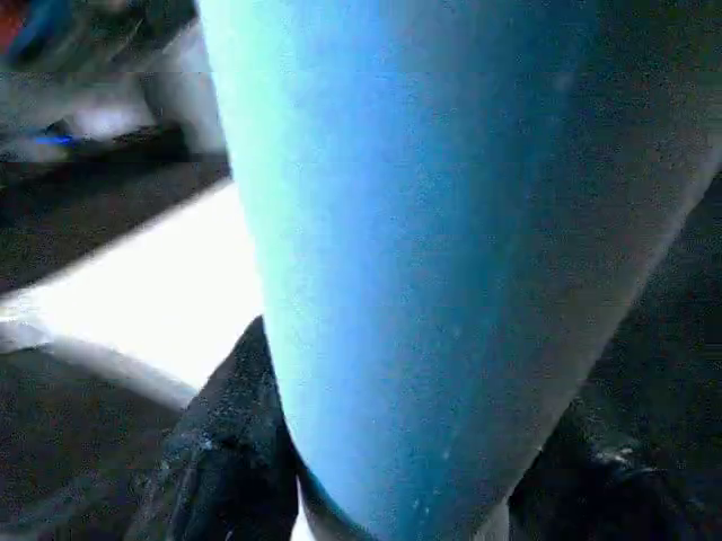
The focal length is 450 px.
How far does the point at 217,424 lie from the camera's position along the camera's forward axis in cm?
6.4

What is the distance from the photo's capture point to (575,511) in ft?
0.216

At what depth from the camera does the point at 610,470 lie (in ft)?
0.201

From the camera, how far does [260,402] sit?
69mm

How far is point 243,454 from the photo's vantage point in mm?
62

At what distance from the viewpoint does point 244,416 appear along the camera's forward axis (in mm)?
66

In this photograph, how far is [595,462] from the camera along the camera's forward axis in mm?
63

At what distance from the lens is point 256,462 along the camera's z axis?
0.210 feet

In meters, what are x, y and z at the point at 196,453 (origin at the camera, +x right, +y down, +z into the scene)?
(-0.022, 0.024, 0.058)

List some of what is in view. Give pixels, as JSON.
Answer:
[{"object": "leg", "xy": [450, 258]}]
